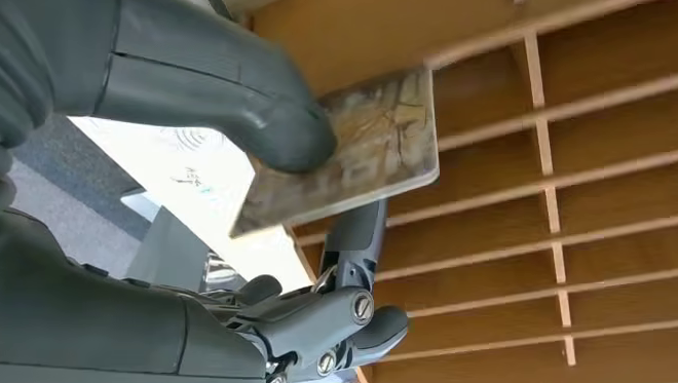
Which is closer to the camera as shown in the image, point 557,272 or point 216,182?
point 557,272

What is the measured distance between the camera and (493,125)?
0.458 feet

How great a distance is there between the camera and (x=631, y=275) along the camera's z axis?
16.4cm

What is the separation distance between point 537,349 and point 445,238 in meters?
0.080

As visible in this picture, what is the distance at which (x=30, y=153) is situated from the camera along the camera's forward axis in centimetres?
131.6

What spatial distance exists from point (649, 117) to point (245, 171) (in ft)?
0.555

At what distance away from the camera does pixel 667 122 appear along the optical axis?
0.145 meters

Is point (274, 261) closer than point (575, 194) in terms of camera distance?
No

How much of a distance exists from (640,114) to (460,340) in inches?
4.33

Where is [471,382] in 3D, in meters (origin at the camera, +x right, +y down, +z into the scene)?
(0.062, 0.090, 0.208)

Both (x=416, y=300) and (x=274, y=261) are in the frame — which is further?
(x=274, y=261)

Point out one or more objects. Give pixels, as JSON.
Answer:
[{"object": "printed rectangular room key card", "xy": [347, 155]}]

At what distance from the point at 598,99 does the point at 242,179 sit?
0.161m

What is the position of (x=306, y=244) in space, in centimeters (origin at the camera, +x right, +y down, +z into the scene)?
(-1.3, 2.0, 16.9)

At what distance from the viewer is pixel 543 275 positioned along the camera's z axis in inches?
6.90

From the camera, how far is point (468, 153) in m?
0.166

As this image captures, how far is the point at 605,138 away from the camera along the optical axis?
14.9cm

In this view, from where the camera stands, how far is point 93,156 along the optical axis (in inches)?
52.68
